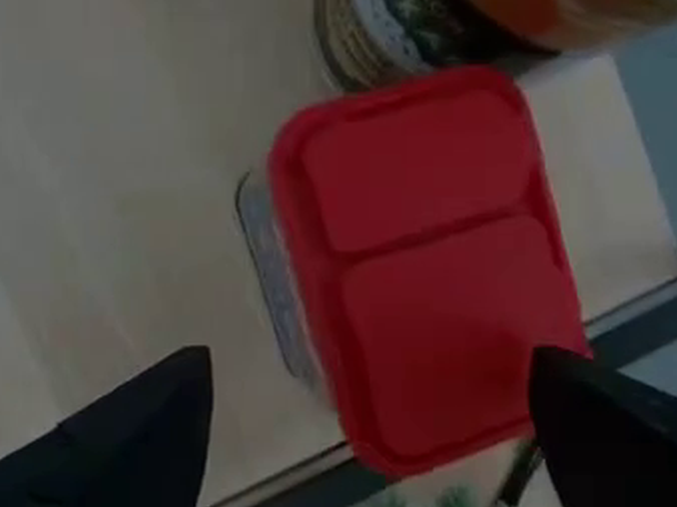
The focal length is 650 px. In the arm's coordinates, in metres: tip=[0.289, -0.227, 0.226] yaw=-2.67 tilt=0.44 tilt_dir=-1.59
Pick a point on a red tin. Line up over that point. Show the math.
Red tin: at (426, 270)
Where the gripper would land: (374, 373)
Error right in the picture ≈ 0.008 m
Error up in the picture ≈ 0.017 m
Picture right, in the arm's axes = (cos(yaw), sin(yaw)) = (cos(-2.67), sin(-2.67)) = (-0.891, -0.454)
Picture up, in the arm's axes = (-sin(yaw), cos(yaw)) = (0.454, -0.891)
Move = error right × picture right + error up × picture up = 0.008 × (-0.891, -0.454) + 0.017 × (0.454, -0.891) = (0.001, -0.019) m
Target = tip + move = (0.289, -0.227) + (0.001, -0.019) = (0.290, -0.246) m
Length of the move = √(0.001² + (-0.019)²) = 0.019 m
Already lined up (within 0.02 m)? 0.019 < 0.02, so yes
